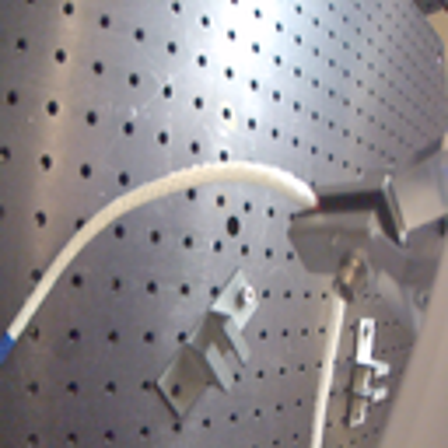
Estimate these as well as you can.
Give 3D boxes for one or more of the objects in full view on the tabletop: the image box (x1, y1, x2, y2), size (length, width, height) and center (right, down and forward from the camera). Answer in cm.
metal bracket: [158, 270, 259, 416], [8.6, 3.0, 2.8], [-0.4, 6.1, 23.9] cm

